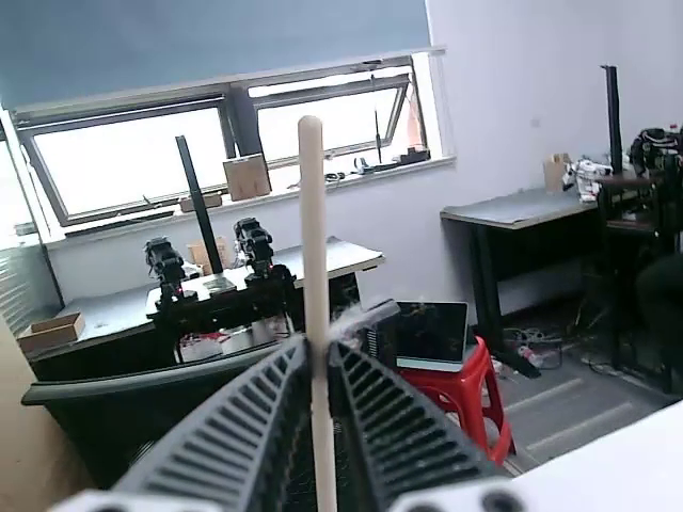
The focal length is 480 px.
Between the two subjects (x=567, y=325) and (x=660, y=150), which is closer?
(x=660, y=150)

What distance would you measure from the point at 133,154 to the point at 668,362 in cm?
224.1

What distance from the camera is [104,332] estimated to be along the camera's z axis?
4.856ft

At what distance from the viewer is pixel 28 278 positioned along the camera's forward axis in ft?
5.536

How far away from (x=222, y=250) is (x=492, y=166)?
4.886 feet

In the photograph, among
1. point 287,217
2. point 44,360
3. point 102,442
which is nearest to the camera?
point 102,442

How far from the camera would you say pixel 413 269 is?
2.454 m

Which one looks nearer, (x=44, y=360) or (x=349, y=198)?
(x=44, y=360)

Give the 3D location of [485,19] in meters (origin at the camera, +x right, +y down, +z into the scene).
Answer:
(0.692, -1.150, 2.343)

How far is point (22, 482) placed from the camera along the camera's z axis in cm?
109.7

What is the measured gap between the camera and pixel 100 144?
2013mm

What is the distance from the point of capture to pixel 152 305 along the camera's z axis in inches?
49.61

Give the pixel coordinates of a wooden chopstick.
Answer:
[312,234]

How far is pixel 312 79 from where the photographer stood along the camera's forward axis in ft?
7.339

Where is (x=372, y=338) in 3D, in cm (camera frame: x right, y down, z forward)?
(4.4, 11.5, 67.8)

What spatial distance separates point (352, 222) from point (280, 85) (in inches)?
28.01

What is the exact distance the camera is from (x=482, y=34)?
2.356 m

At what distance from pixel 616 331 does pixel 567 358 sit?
0.244 meters
